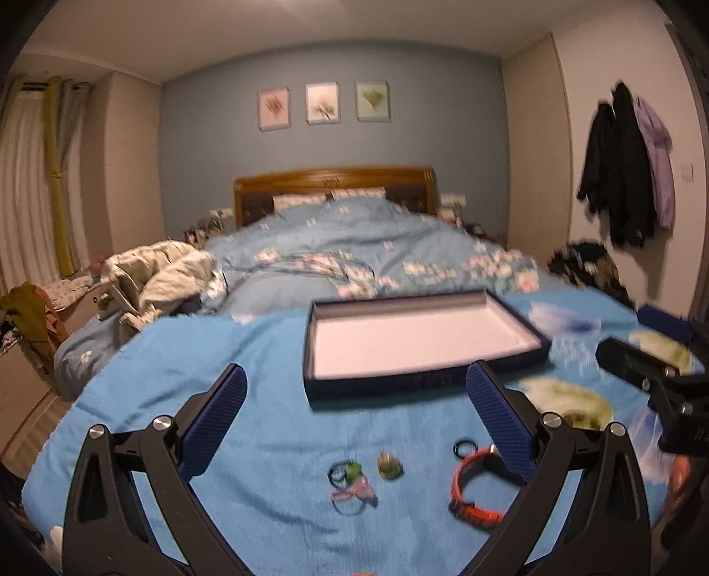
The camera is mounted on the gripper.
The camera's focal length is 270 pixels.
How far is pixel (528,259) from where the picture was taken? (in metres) approx. 0.862 m
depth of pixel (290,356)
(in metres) approx. 0.331 m
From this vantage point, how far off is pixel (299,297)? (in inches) approx. 24.8 in
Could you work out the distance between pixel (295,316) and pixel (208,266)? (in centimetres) approx. 67.6 cm
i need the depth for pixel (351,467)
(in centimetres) approx. 17.5 cm
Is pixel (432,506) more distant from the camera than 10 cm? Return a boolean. true
